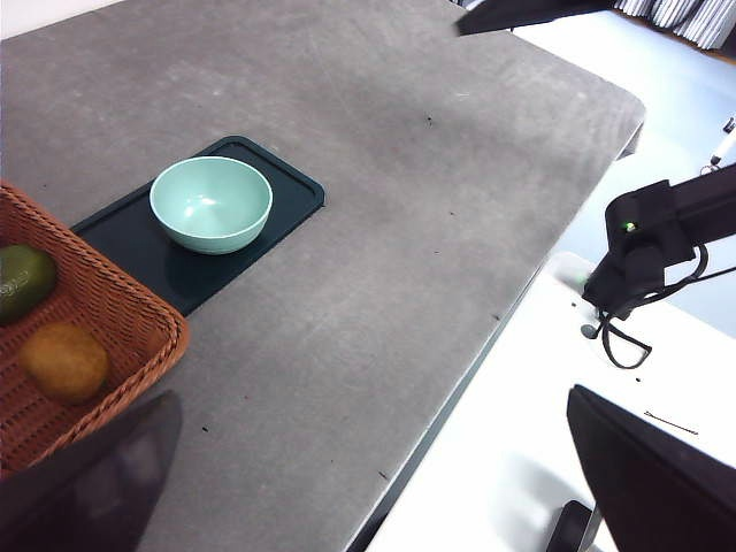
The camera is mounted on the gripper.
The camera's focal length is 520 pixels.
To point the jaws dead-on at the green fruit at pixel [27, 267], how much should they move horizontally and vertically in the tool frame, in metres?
Left 0.302 metres / down 0.080 metres
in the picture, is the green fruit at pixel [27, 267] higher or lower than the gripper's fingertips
Higher
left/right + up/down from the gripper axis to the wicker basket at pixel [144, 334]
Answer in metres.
Left 0.204 metres / down 0.136 metres
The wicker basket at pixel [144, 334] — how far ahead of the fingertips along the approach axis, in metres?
About 0.306 metres
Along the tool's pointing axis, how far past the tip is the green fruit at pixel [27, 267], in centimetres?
About 32.1 centimetres
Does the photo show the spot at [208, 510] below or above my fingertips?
Below
